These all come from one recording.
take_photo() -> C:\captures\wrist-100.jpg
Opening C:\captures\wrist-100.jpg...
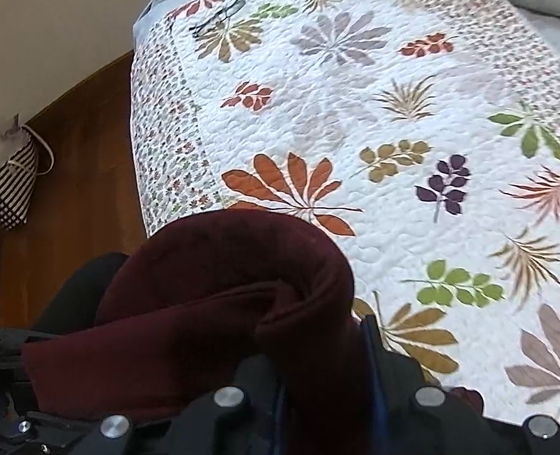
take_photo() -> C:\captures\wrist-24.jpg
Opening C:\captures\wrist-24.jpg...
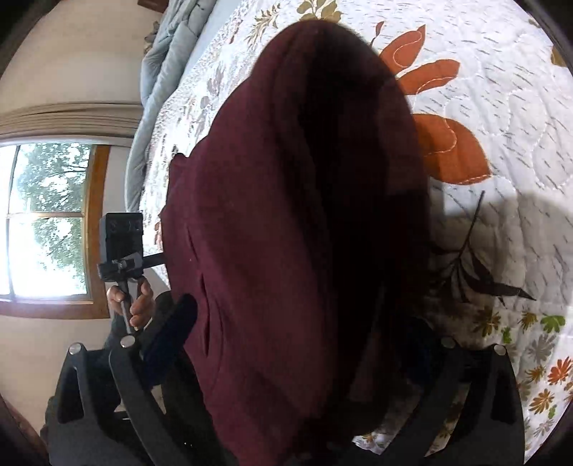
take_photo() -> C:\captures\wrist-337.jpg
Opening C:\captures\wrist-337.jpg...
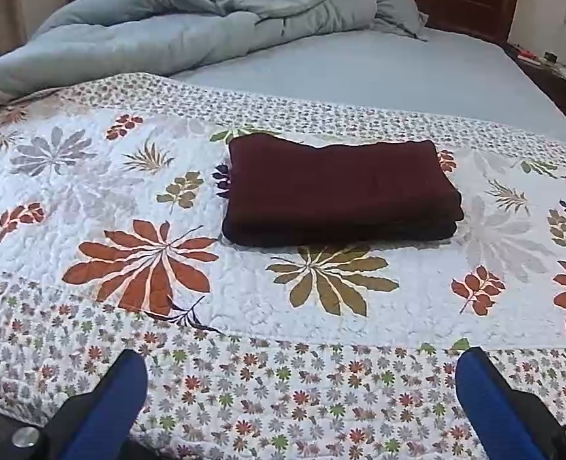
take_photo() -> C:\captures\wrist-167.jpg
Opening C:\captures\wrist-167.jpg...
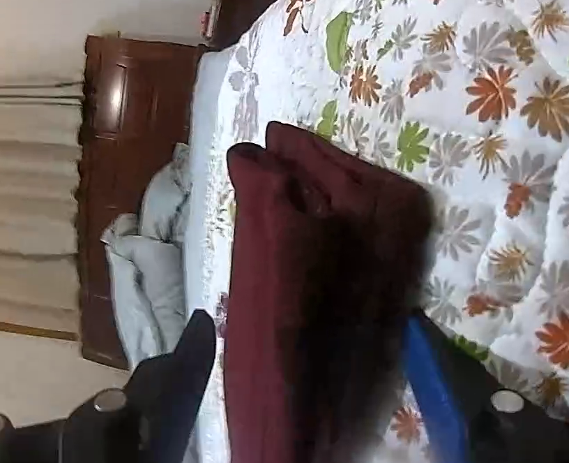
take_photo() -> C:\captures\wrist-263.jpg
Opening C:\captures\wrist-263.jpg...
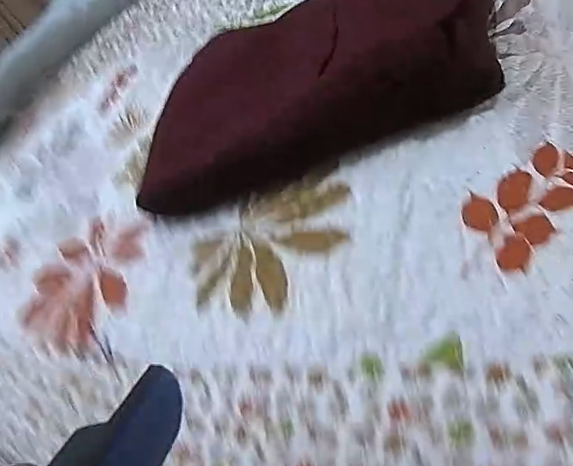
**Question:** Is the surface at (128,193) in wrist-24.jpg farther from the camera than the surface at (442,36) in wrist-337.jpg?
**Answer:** no

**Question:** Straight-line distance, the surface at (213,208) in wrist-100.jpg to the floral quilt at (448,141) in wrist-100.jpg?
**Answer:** 30.3 centimeters

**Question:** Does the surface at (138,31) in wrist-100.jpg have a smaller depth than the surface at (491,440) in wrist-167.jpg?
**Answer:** no

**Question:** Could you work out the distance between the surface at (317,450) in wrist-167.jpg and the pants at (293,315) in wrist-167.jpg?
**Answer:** 5.2 centimeters

